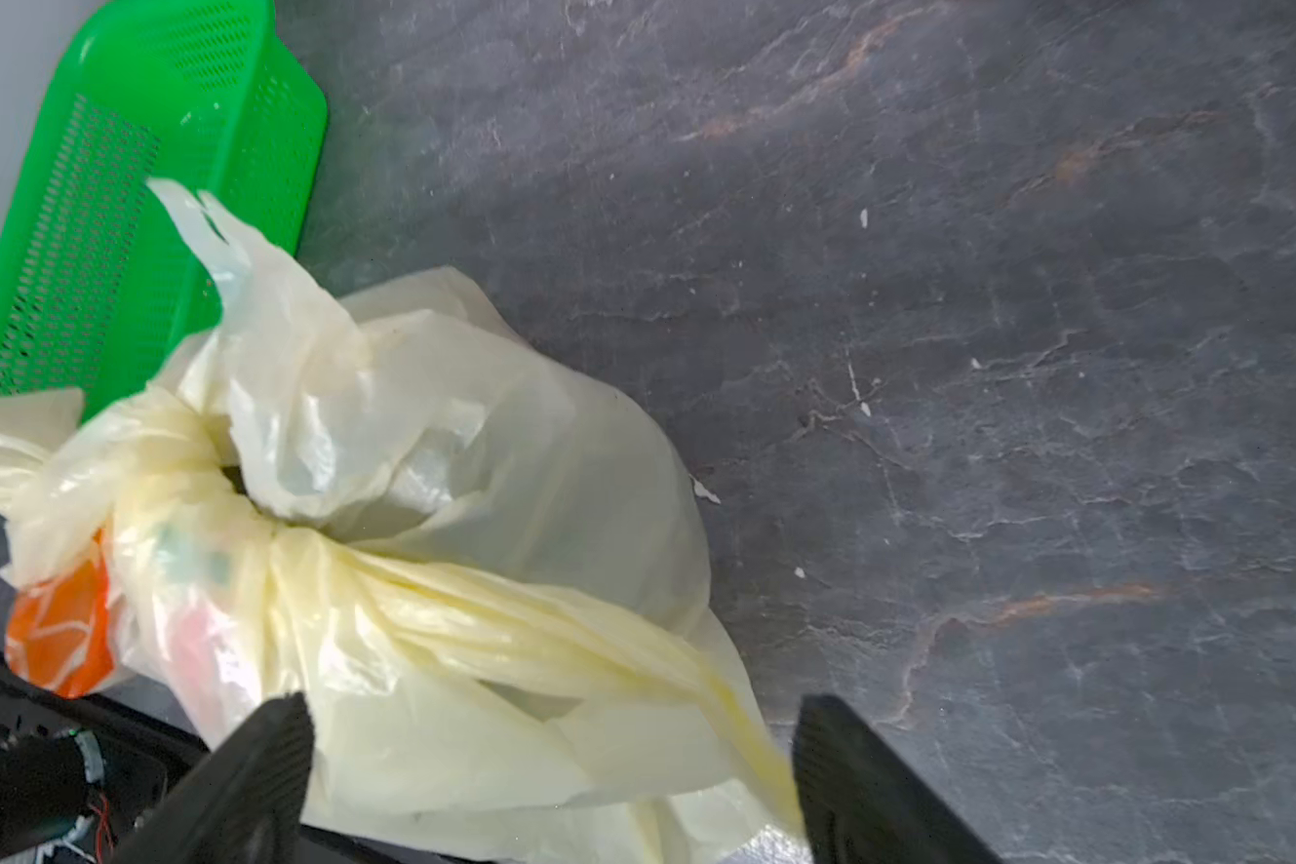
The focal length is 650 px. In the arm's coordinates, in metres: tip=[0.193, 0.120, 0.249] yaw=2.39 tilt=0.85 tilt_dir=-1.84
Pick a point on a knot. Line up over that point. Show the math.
Knot: pixel (233, 524)
Spot straight below the gripper: (803, 605)
Offset right in the image: about -0.088 m
Offset up in the image: about 0.028 m
Image right, in the arm's axes = (cos(yaw), sin(yaw)) = (cos(2.39), sin(2.39)) = (-0.731, 0.683)
Image up, in the arm's axes = (-sin(yaw), cos(yaw)) = (-0.683, -0.731)
Move = offset right * image right + offset up * image up = -0.088 * (-0.731, 0.683) + 0.028 * (-0.683, -0.731) = (0.045, -0.081) m
Goal = tip + move = (0.193, 0.120) + (0.045, -0.081) = (0.238, 0.039) m
Distance to move = sqrt(0.045^2 + (-0.081)^2) = 0.093 m
Lined up already (within 0.02 m)? 0.093 >= 0.02, so no
